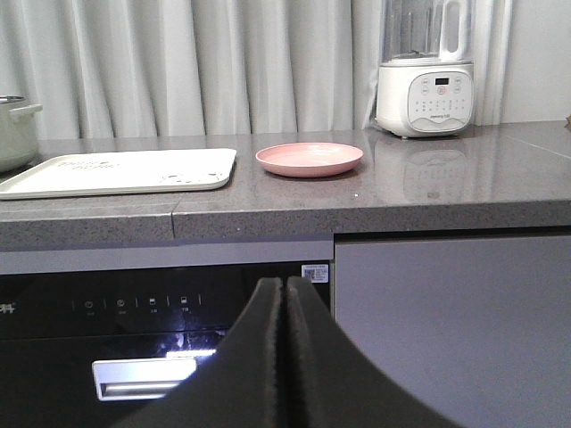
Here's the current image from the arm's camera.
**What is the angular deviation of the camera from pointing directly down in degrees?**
69

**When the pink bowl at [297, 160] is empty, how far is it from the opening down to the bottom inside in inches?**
0.9

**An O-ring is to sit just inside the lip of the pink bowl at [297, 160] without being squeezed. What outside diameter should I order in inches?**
7.2

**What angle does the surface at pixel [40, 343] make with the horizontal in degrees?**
86

